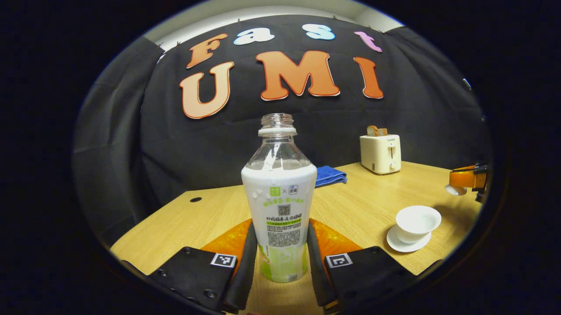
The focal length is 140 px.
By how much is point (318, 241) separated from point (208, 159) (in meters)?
0.606

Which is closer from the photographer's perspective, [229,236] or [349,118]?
[229,236]

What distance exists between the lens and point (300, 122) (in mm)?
566

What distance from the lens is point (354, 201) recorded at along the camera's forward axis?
12.59 inches

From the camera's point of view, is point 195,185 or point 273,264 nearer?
point 273,264

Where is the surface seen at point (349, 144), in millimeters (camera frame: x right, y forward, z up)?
(334, 627, 90)

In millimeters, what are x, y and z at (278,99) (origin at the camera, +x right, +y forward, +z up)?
(-13, 533, 287)

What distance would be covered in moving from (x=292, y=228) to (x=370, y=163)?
550 millimetres

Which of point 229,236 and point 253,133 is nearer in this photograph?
point 229,236

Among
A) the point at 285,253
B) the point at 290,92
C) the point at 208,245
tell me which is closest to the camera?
the point at 208,245

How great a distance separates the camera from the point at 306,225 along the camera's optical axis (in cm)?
10.4

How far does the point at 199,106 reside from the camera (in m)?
0.517

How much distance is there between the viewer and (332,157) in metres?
0.636

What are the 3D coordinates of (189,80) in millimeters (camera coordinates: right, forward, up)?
(-468, 484, 460)

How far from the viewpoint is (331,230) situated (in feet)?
0.339

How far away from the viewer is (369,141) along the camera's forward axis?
0.485 m

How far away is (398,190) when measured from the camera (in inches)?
11.54

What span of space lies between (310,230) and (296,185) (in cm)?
6.0

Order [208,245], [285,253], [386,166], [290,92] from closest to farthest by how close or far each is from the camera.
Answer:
[208,245] → [285,253] → [386,166] → [290,92]

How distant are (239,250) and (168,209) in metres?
0.531

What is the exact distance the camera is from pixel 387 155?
16.03 inches

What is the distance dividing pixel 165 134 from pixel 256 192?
28.62 inches

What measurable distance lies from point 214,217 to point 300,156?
0.370 metres
